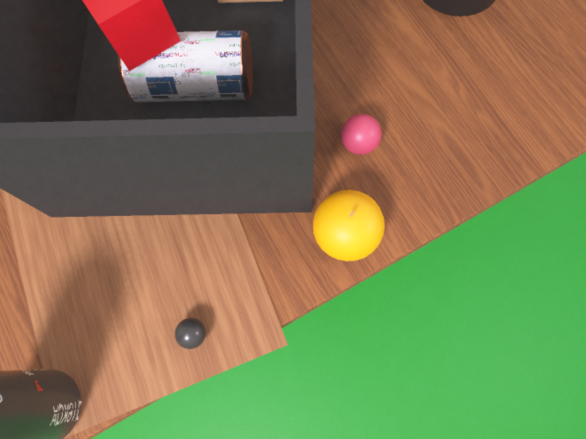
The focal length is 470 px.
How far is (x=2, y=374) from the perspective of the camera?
1.108 feet

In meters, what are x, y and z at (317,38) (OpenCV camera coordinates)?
(0.028, -0.202, 0.526)

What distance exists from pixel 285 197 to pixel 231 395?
2.928 ft

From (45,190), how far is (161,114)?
0.490 feet

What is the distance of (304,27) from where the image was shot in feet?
1.068

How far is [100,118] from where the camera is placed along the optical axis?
0.498 meters

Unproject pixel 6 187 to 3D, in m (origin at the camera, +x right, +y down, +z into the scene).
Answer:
(-0.237, -0.026, 0.391)

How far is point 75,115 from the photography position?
0.500 meters

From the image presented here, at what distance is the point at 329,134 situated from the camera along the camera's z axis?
0.491m

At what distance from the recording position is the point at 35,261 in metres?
0.458

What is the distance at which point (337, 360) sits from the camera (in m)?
1.191

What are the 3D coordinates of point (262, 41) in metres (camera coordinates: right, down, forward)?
(-0.034, -0.197, 0.521)

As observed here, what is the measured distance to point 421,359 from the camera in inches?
46.71

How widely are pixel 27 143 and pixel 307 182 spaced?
0.667 feet

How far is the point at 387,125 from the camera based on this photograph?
492 millimetres
